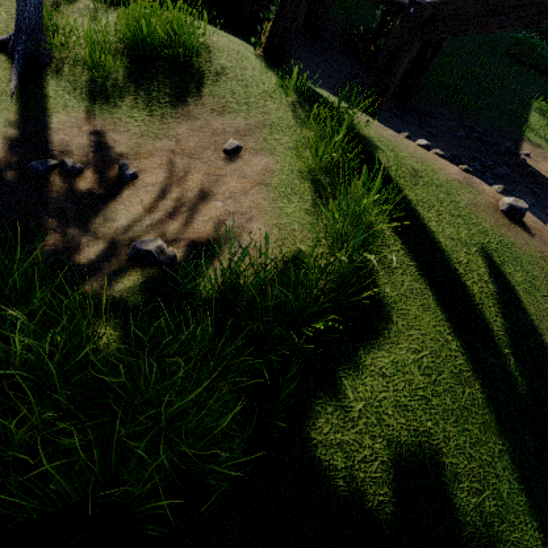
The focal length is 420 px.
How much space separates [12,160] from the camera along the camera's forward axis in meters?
3.93

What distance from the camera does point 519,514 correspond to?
319 cm

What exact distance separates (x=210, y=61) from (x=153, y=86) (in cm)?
87

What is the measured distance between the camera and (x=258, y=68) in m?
5.48

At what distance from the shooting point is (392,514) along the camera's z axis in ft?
9.29

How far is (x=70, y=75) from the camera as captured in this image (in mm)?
5005

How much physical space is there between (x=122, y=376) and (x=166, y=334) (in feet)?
1.37

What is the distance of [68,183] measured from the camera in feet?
13.1

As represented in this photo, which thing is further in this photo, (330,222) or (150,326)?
(330,222)

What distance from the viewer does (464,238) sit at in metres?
4.30

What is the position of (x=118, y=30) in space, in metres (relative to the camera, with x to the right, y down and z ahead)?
(-2.14, -3.34, 5.30)

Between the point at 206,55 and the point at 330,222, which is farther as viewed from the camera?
the point at 206,55

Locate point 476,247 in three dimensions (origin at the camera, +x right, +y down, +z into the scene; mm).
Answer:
(1983, -285, 4288)

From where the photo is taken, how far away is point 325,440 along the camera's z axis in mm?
2867

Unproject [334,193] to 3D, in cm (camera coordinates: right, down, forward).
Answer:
(61, -84, 430)

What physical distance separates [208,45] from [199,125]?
1529 millimetres

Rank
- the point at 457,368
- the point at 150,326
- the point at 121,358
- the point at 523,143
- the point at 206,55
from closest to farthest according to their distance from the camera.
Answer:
1. the point at 121,358
2. the point at 150,326
3. the point at 457,368
4. the point at 206,55
5. the point at 523,143

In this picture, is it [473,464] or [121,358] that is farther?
[473,464]

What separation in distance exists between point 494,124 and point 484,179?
232 inches

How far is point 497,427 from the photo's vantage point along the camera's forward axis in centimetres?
338

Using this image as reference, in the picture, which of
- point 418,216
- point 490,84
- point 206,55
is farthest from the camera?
point 490,84

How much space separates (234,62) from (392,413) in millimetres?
4642

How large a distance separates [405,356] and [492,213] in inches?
94.6
